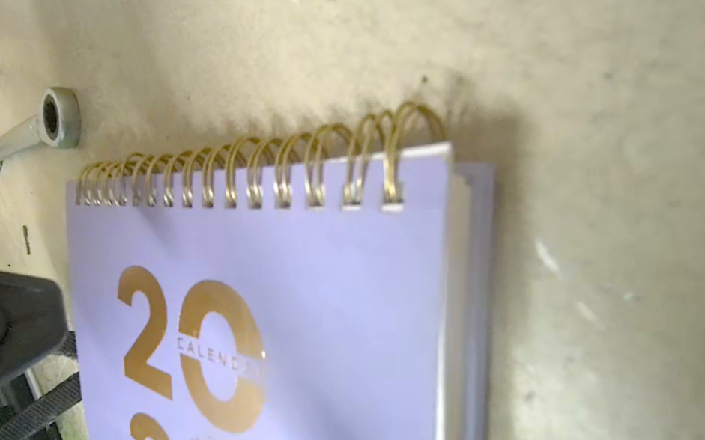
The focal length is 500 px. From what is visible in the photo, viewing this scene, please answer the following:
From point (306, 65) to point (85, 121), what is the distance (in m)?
0.117

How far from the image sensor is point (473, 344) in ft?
0.294

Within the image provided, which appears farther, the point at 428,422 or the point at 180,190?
the point at 180,190

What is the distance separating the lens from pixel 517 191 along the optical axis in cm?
8.9

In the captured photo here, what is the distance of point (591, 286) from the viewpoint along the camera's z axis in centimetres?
8.3

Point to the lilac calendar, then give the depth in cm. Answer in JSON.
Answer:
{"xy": [280, 414], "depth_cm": 10.8}

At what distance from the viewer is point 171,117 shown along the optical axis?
0.148 m

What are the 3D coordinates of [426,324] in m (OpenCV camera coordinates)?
(0.012, 0.017, 0.086)

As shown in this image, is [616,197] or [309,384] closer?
[616,197]

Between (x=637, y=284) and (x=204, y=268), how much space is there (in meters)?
0.085

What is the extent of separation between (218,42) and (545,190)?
86mm

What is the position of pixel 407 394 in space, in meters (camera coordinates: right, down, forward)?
(0.009, 0.029, 0.089)

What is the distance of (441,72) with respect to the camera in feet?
0.315

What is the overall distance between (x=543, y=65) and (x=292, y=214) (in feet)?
0.152

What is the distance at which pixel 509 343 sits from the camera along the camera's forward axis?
0.091 m

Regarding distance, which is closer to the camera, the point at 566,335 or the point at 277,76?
the point at 566,335

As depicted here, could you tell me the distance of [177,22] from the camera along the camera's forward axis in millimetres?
142

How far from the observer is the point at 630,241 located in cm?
8.0
